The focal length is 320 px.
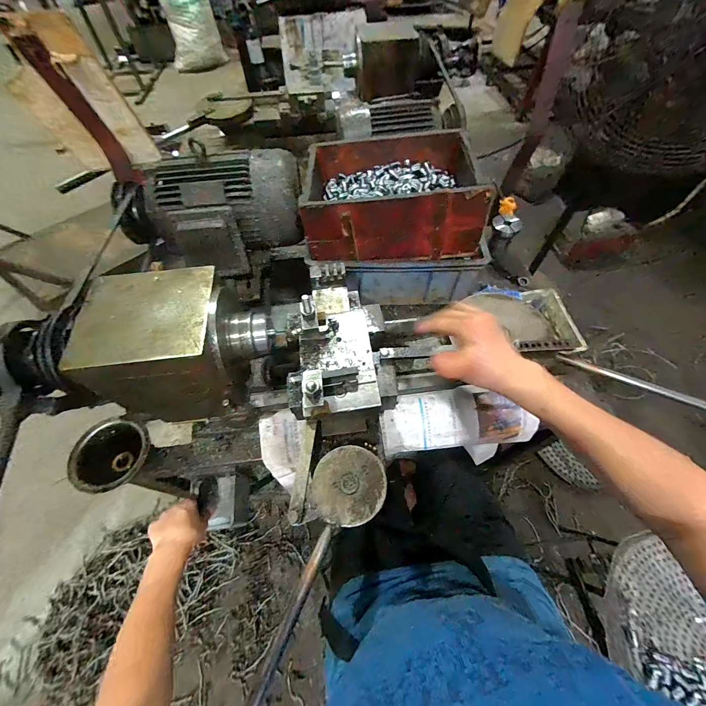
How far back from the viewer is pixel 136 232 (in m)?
0.701

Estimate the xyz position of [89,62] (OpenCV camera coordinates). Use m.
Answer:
(-0.496, -0.548, 0.601)

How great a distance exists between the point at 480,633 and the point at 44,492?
1.605m

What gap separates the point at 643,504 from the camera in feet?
0.974

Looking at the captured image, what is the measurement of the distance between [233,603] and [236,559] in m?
0.129

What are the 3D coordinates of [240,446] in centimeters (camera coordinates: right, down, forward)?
(-22.5, 18.8, 63.6)

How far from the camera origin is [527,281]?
0.818 m

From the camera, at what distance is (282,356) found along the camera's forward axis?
0.632 metres

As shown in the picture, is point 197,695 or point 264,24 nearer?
point 197,695

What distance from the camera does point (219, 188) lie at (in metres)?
0.620

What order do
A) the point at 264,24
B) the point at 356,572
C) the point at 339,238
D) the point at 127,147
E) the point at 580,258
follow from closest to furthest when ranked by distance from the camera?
1. the point at 356,572
2. the point at 339,238
3. the point at 127,147
4. the point at 580,258
5. the point at 264,24

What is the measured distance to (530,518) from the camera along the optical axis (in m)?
1.201

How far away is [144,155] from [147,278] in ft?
1.753

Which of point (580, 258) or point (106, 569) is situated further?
point (580, 258)

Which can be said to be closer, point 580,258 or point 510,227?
point 510,227

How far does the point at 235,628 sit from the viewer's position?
1051 mm

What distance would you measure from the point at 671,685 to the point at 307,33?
315.3 cm

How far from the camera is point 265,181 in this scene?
0.628m

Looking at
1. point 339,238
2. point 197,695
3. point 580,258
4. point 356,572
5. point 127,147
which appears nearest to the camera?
point 356,572

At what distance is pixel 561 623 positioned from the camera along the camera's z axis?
0.478 metres

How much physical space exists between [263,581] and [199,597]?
0.682 feet

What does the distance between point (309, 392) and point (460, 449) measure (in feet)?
1.322

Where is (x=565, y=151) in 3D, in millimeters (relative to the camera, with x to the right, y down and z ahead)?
(1406, -1332, 2103)
